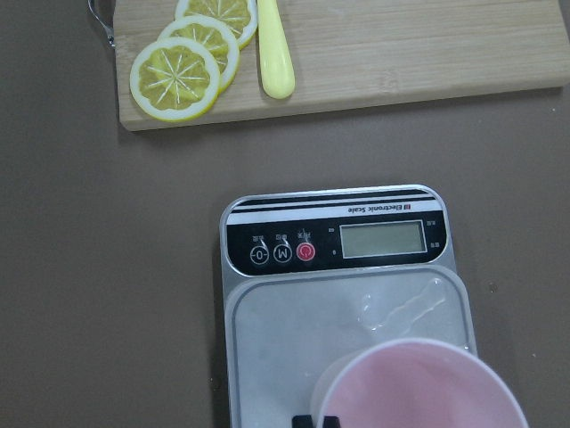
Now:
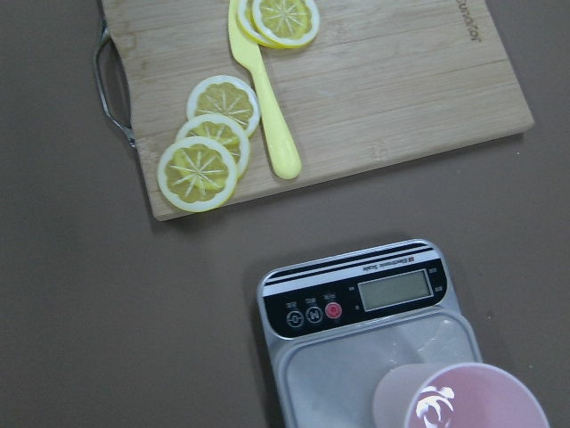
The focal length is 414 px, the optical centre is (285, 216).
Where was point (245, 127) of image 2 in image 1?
[238, 36]
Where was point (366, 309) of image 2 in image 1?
[345, 256]
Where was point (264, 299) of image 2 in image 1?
[228, 227]
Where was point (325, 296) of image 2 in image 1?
[299, 234]
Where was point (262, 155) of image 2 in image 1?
[253, 70]
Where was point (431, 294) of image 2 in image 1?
[425, 250]
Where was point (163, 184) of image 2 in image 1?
[135, 85]
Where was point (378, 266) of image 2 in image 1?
[366, 209]
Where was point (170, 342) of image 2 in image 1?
[121, 263]
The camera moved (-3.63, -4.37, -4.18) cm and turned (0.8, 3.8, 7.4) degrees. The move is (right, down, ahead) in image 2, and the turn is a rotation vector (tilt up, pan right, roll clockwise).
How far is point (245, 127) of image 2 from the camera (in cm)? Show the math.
Match in image 1: (238, 36)
Lens distortion: small
Without the rotation = (238, 36) rotated by (-0.8, -3.8, -7.4) degrees = (188, 50)
Shift in y = 50 − 127 = -77 px
Pixels from centre = 50 − 216 = -166 px
Depth = (focal length × move down − pixels from centre × move ahead) ÷ shift = (414 × (-4.37) − (-166) × (-4.18)) ÷ (-77) = (-1809.18 − 693.88) ÷ (-77) = -2503.06 ÷ (-77) = 32.5 cm
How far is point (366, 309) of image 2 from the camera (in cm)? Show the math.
Match in image 1: (345, 256)
Lens distortion: small
Without the rotation = (345, 256) rotated by (-0.8, -3.8, -7.4) degrees = (322, 255)
Shift in y = 255 − 309 = -54 px
Pixels from centre = 255 − 216 = 39 px
Depth = (focal length × move down − pixels from centre × move ahead) ÷ shift = (414 × (-4.37) − 39 × (-4.18)) ÷ (-54) = (-1809.18 − (-163.02)) ÷ (-54) = -1646.16 ÷ (-54) = 30.5 cm
